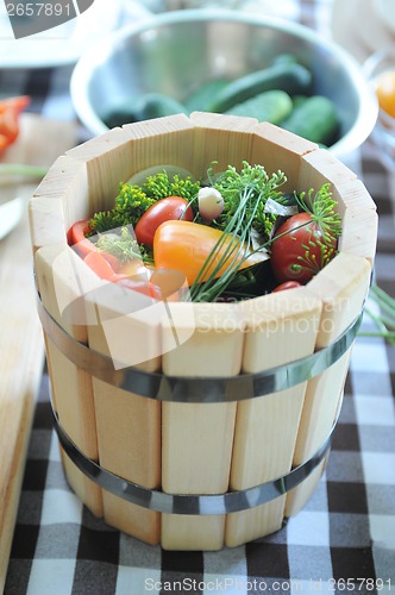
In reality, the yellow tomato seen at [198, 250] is 40 millimetres wide.
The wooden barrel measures 204 millimetres across.
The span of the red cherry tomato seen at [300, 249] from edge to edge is 47 millimetres.
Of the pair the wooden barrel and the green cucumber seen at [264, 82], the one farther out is the green cucumber.
